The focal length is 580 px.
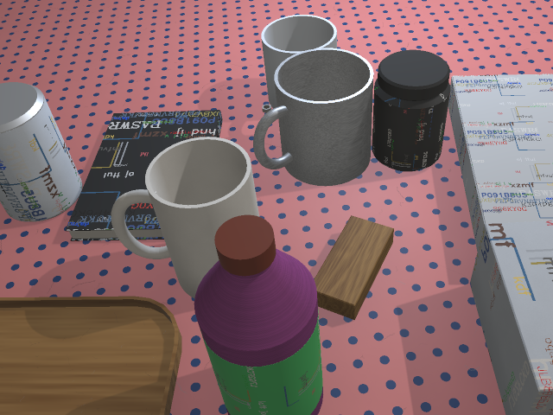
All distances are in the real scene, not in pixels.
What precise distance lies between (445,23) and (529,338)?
1.706 ft

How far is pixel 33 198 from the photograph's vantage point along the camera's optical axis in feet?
1.743

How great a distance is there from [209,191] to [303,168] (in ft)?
0.349

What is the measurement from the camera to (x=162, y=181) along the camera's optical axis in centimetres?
44.7

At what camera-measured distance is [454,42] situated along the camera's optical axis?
2.348ft

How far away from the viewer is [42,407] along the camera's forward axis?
0.419 m

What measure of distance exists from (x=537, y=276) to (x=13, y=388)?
1.237 feet

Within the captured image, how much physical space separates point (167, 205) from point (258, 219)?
0.117 meters

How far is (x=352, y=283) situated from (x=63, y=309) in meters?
0.234

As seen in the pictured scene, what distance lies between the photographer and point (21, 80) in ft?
2.410

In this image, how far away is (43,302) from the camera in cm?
47.6

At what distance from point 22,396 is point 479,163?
410 millimetres

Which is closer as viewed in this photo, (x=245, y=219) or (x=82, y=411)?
(x=245, y=219)

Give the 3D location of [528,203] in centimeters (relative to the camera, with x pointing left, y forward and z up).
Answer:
(-20.6, 46.9, 0.3)

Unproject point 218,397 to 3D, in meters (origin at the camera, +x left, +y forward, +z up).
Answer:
(0.041, 0.415, -0.134)

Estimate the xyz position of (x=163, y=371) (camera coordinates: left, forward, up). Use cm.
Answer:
(8.2, 43.0, -12.0)

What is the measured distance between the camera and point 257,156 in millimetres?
523

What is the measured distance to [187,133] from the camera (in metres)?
0.608

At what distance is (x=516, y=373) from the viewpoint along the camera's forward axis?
35.9 centimetres
